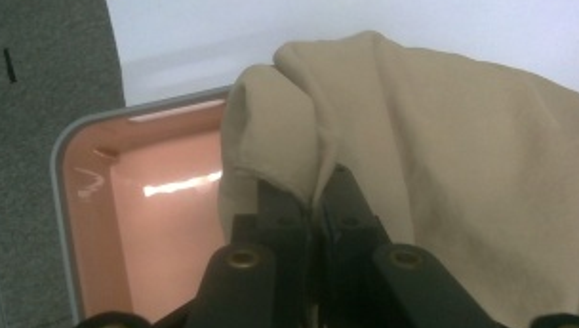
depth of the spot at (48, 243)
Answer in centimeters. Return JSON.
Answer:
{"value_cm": 103.2}
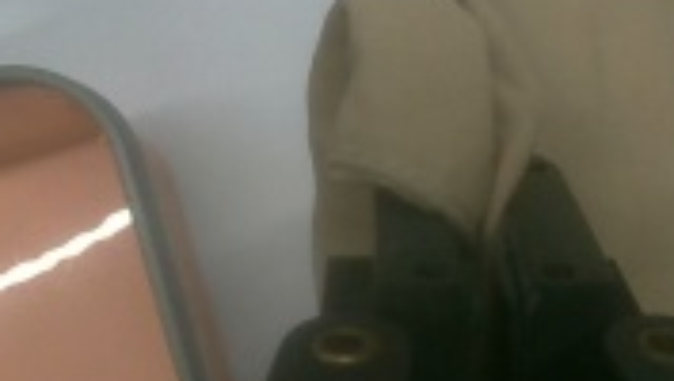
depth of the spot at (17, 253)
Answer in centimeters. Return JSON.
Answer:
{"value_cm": 34.0}
